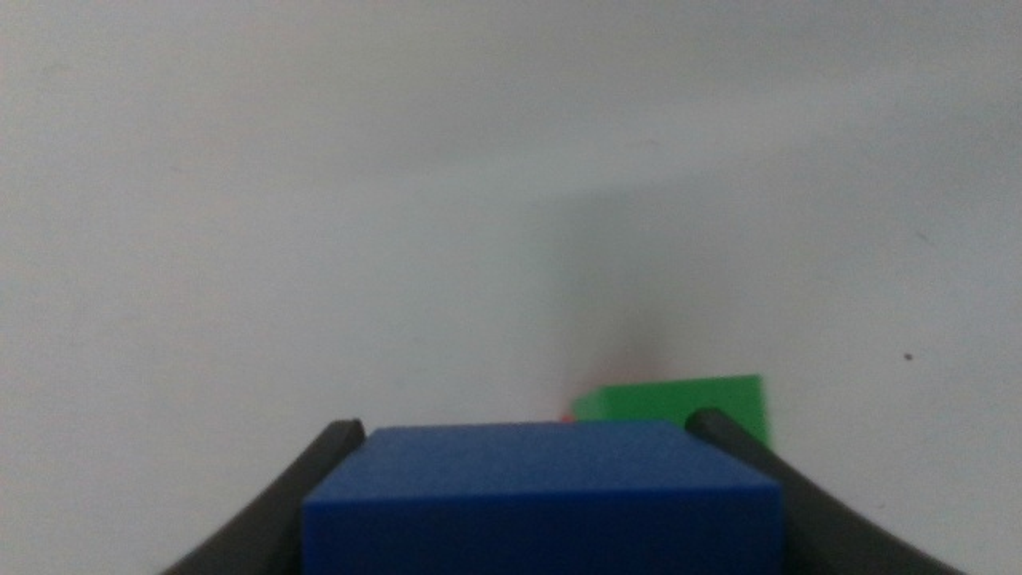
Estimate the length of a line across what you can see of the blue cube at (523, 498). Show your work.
Real span ≈ 5.8 cm
Edge pixels: (307, 498), (780, 498)
Span in the image = 780 - 307 = 473 px
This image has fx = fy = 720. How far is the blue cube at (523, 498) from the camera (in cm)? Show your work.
Distance from the camera = focal length · real span / span in the image = 720 · 5.8 / 473 = 8.8 cm
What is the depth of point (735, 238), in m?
0.335
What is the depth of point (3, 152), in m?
0.323
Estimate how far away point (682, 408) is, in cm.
23.1
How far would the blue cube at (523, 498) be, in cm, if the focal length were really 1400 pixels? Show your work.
Distance from the camera = focal length · real span / span in the image = 1400 · 5.8 / 473 = 17.2 cm
